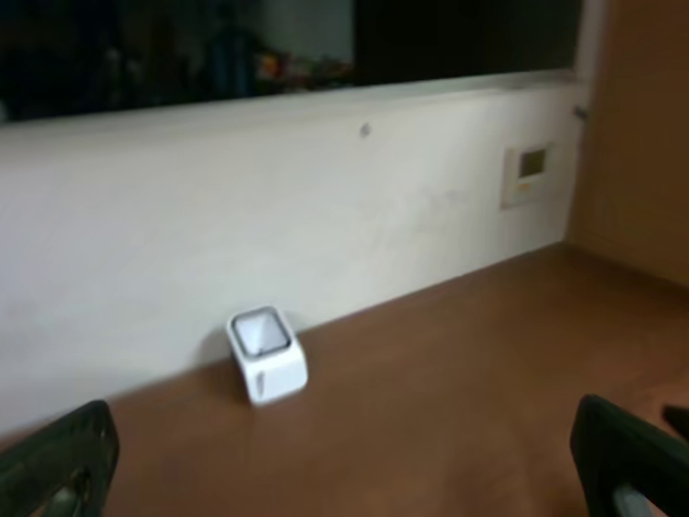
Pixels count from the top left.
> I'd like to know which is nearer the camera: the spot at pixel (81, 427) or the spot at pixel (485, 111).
That would be the spot at pixel (81, 427).
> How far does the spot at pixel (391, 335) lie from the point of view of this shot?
Maybe 31.9in.
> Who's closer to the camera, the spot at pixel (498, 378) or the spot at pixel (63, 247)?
The spot at pixel (63, 247).
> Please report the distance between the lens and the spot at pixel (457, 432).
The depth is 23.9in.
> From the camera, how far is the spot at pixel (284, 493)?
About 21.0in from the camera.
